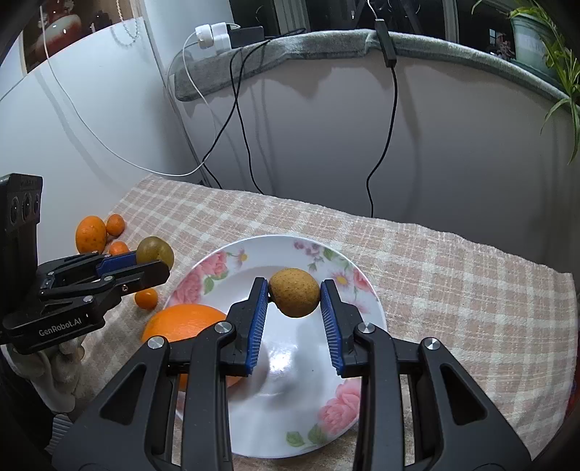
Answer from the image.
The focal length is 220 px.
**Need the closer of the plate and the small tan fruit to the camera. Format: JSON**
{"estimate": "small tan fruit"}

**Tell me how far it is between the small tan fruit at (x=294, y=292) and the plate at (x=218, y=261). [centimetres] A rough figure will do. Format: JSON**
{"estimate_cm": 11}

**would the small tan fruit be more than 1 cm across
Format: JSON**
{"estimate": true}

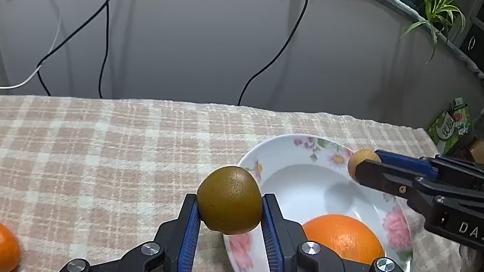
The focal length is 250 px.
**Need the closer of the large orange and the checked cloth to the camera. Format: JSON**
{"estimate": "large orange"}

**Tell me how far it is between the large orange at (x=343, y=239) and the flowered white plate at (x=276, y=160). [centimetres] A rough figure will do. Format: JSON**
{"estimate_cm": 10}

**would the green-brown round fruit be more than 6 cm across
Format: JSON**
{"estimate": false}

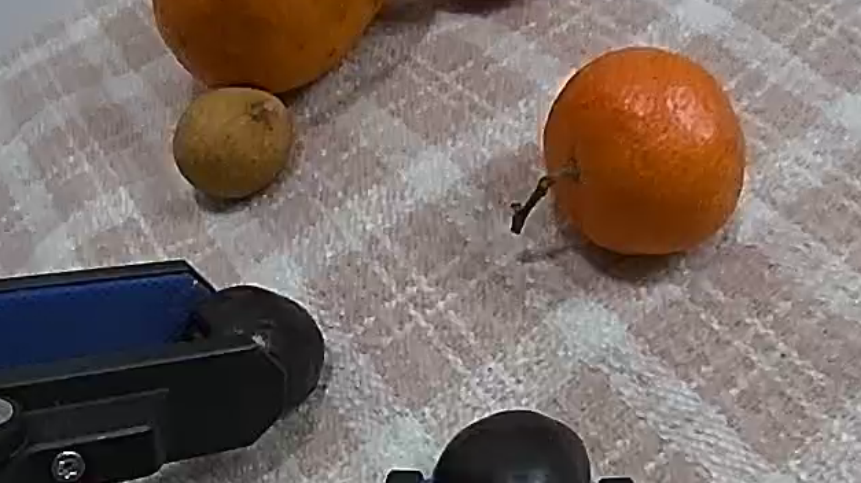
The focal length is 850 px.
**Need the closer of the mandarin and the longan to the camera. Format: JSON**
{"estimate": "mandarin"}

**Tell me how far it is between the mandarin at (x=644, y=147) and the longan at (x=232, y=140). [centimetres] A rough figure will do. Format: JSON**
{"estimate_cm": 9}

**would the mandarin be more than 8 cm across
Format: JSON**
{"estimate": false}

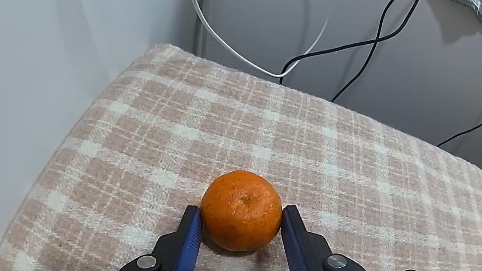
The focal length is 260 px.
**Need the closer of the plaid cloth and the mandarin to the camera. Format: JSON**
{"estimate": "mandarin"}

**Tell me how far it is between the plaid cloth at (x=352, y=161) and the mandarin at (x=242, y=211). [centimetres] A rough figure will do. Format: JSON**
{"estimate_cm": 11}

